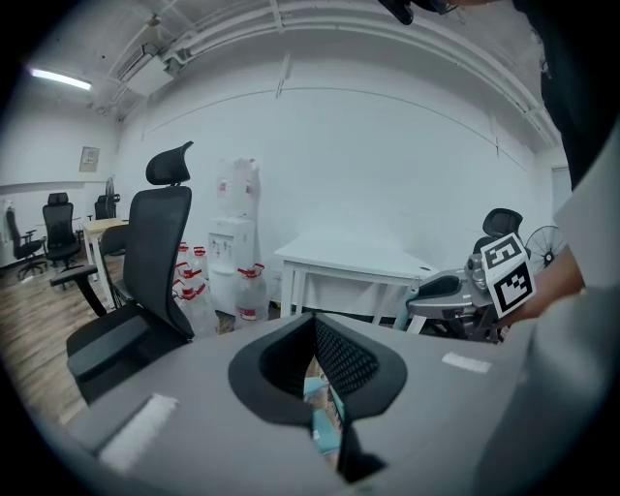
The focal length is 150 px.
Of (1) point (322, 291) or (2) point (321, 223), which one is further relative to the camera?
(1) point (322, 291)

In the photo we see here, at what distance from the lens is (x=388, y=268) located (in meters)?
0.611

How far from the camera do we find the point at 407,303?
209 millimetres

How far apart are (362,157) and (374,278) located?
95.5 cm

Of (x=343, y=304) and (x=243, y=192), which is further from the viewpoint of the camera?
(x=343, y=304)

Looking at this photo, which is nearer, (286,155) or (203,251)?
(286,155)

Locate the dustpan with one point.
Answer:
[322, 415]

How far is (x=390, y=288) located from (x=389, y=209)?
0.663 meters

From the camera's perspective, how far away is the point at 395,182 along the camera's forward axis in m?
1.032

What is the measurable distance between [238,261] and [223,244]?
17.3 cm

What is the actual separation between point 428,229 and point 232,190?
162.3 cm

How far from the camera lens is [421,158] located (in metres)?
0.950

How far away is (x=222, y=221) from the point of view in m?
0.968

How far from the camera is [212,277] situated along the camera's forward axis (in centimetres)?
107.4

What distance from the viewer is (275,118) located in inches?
40.52

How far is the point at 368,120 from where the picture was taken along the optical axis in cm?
94.5

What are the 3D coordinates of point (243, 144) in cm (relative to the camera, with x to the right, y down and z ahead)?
(-62.9, -93.3, 111.0)

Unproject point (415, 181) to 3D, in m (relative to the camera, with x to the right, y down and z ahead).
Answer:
(0.850, -0.536, 1.005)
